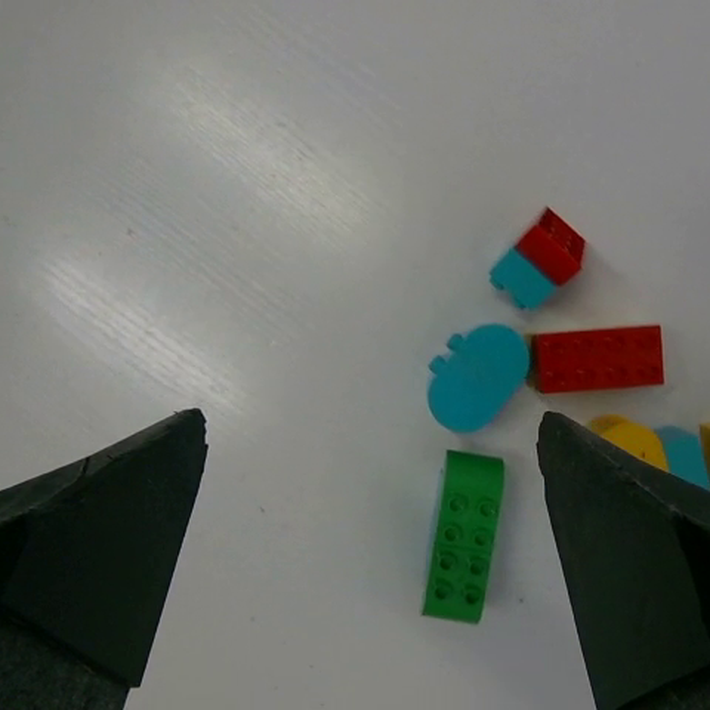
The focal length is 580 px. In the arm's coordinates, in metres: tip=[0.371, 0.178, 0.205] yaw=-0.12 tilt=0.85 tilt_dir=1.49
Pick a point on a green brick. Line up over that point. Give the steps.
Green brick: at (472, 491)
Where the gripper would land: (400, 375)
Offset right in the image ≈ 0.039 m
Offset up in the image ≈ -0.059 m
Image right, in the arm's axes = (cos(yaw), sin(yaw)) = (cos(-0.12), sin(-0.12)) = (0.993, -0.120)
Image up, in the arm's axes = (-sin(yaw), cos(yaw)) = (0.120, 0.993)
Move = offset right * image right + offset up * image up = 0.039 * (0.993, -0.120) + (-0.059) * (0.120, 0.993) = (0.032, -0.063) m
Goal = tip + move = (0.371, 0.178) + (0.032, -0.063) = (0.403, 0.115) m
Length of the move = sqrt(0.032^2 + (-0.063)^2) = 0.071 m
Already lined up (within 0.02 m)? 0.071 >= 0.02, so no
